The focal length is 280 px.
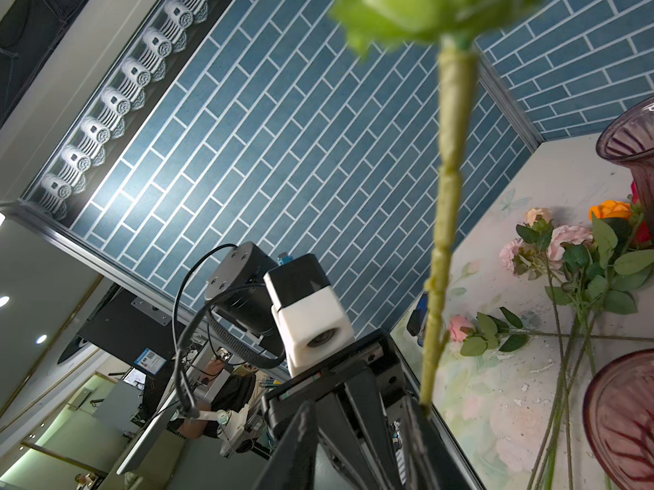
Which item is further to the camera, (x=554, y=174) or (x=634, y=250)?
(x=554, y=174)

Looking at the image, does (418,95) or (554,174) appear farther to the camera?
(418,95)

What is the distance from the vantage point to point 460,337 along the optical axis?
54.2 cm

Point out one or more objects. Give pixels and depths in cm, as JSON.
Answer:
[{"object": "single pink rose", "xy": [457, 328], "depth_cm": 55.0}]

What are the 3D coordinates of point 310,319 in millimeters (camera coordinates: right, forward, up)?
(-7, 122, -31)

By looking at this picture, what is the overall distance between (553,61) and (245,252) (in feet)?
2.676

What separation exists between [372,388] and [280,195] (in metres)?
0.666

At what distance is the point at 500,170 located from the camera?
2.720 feet

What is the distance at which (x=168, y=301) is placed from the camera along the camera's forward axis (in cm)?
78.9

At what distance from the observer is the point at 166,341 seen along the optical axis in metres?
0.898

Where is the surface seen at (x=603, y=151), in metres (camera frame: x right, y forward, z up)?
(0.345, 0.313, 0.110)

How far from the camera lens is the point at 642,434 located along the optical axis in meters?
0.175

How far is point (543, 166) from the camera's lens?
27.53 inches

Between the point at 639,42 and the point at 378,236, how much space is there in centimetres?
64.0

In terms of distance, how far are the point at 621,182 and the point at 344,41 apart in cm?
68.9

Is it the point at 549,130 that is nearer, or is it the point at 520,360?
the point at 520,360

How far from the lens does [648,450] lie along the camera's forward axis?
0.175 m

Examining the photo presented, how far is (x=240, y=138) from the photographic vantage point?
29.22 inches
